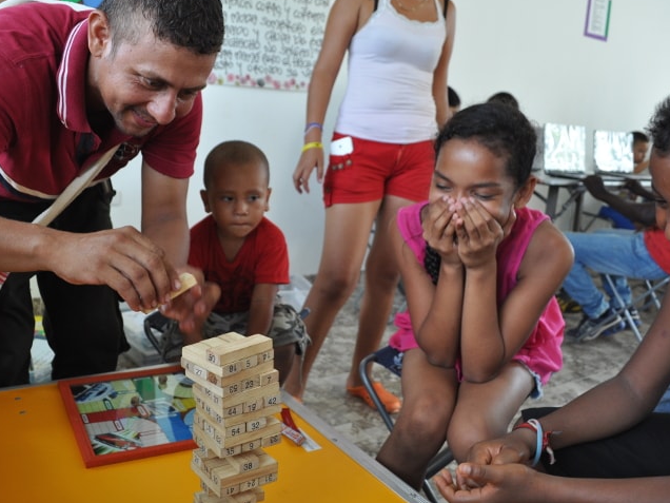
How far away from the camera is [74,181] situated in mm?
1384

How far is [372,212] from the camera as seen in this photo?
223 centimetres

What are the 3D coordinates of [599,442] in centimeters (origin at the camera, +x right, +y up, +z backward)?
(52, -37, -126)

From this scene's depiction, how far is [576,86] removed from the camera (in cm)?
574

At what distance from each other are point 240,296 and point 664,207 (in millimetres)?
1314

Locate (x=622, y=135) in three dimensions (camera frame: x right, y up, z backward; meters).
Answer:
(2.51, 1.02, -5.64)

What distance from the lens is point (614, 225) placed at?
17.0 feet

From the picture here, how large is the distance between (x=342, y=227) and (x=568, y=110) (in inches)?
168

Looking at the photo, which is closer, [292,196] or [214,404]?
[214,404]

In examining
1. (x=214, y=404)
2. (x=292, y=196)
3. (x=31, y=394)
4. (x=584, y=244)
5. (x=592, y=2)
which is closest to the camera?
(x=214, y=404)

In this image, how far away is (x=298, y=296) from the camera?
134 inches

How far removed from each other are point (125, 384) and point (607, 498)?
1000mm

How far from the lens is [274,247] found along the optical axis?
2074mm

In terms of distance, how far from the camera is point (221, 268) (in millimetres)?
2041

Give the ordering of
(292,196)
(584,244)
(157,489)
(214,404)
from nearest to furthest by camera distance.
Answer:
1. (214,404)
2. (157,489)
3. (584,244)
4. (292,196)

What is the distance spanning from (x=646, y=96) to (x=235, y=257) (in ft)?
19.3

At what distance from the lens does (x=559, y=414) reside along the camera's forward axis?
1.27 metres

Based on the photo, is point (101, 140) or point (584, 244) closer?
point (101, 140)

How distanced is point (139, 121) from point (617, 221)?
4.63m

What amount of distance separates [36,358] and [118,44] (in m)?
1.59

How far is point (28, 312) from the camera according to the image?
5.48 ft

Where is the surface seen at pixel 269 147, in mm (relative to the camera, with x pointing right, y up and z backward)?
(-418, 660, -3976)

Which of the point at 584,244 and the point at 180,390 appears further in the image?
the point at 584,244
